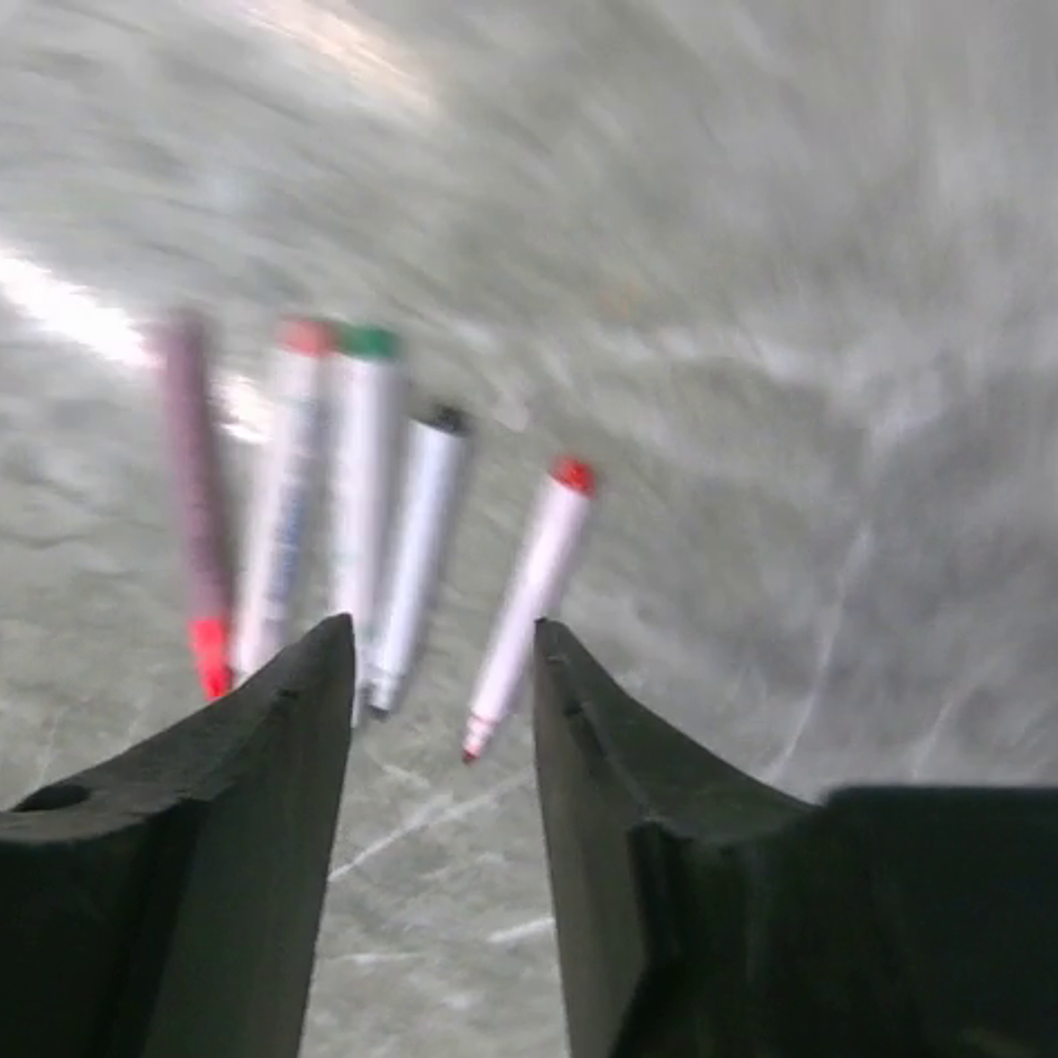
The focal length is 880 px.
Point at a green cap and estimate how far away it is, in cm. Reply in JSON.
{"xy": [360, 340], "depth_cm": 21.0}
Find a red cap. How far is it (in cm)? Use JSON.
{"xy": [574, 474], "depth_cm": 21.3}
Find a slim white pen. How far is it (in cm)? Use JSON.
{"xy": [554, 534], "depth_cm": 21.6}
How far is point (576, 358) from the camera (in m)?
0.211
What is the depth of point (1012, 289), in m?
0.194
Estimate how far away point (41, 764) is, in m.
0.265
